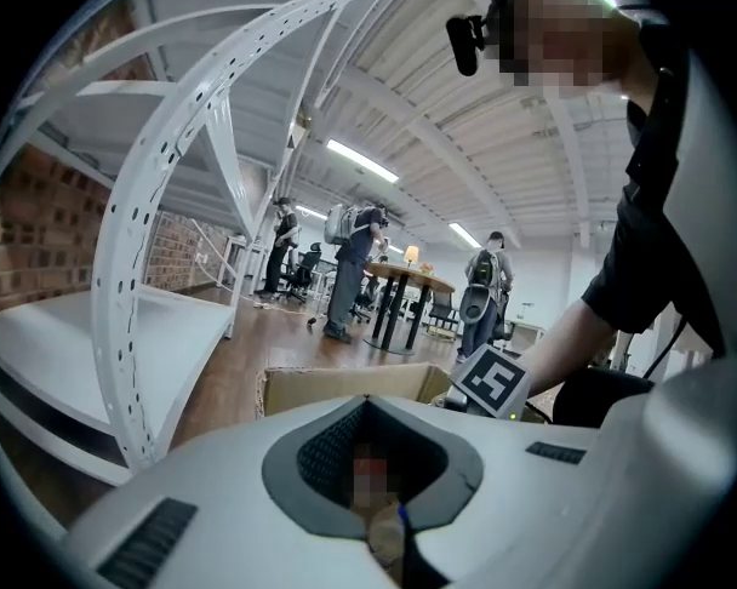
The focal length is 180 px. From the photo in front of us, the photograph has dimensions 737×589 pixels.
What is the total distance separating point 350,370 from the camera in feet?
0.973

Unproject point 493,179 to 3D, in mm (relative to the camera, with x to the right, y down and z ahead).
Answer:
(2188, -2016, 2537)

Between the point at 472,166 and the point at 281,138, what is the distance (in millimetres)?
3098

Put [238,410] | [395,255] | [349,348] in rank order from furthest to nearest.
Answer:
[395,255], [349,348], [238,410]

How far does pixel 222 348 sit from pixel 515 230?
209.04 inches

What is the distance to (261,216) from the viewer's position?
35.08 inches

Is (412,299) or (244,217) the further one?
(412,299)

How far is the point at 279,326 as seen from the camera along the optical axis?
144.6 centimetres

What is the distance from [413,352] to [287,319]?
1322 millimetres

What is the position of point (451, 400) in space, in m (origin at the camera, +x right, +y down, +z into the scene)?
(0.089, 0.114, 0.171)

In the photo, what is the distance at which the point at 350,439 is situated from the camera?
0.279 feet

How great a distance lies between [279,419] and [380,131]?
3468 mm

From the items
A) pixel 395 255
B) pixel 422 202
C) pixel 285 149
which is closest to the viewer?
pixel 285 149

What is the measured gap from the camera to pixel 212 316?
24.86 inches

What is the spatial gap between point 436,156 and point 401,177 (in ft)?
3.110

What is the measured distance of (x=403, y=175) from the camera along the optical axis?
327.5 cm

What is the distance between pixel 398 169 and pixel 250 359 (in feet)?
12.455

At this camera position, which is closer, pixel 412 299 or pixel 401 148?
pixel 401 148

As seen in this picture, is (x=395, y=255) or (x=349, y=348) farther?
(x=395, y=255)

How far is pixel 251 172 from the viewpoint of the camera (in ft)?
7.148

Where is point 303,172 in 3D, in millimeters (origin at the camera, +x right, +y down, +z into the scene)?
(-1548, -2918, 3798)

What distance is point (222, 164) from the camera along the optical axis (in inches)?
9.03

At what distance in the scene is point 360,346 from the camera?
158.3cm
